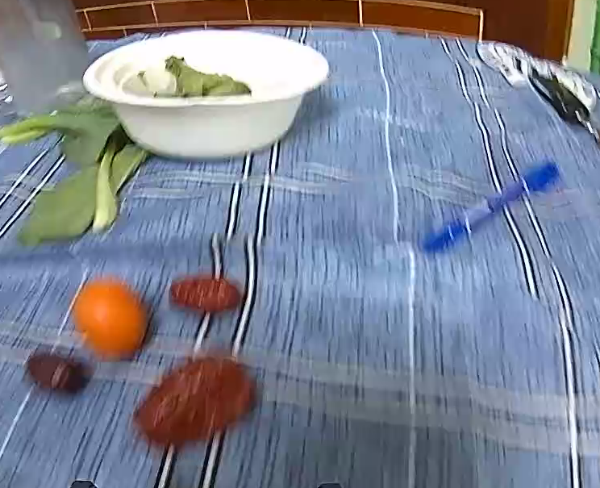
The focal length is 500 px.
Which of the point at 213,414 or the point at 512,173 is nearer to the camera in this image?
the point at 213,414

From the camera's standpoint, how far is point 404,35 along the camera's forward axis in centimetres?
47.1

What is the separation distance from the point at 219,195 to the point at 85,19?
926mm

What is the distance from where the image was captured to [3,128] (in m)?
0.369

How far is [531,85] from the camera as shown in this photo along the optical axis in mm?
389

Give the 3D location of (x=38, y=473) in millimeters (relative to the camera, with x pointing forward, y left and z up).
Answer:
(152, 98, -84)

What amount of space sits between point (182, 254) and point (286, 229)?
0.177 feet

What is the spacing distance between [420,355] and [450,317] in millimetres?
25

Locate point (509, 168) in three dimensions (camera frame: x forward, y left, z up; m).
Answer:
(0.299, -0.135, 0.054)

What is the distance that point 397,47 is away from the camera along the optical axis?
0.444 m

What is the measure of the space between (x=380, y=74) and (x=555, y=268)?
9.09 inches

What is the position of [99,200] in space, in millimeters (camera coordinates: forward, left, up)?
(269, 113, 28)

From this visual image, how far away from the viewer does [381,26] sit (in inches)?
31.01

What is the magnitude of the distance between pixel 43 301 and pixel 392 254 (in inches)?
6.61

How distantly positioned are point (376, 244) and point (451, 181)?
87 millimetres

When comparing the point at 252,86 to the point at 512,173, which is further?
the point at 252,86

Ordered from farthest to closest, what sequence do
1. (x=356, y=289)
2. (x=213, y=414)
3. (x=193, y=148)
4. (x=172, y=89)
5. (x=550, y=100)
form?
(x=550, y=100) → (x=172, y=89) → (x=193, y=148) → (x=356, y=289) → (x=213, y=414)

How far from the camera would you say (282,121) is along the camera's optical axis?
297 mm

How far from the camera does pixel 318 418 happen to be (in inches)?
6.82

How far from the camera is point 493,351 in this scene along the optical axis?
195mm

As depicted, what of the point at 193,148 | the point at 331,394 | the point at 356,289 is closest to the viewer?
the point at 331,394

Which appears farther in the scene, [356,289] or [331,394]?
[356,289]

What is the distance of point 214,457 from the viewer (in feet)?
0.528
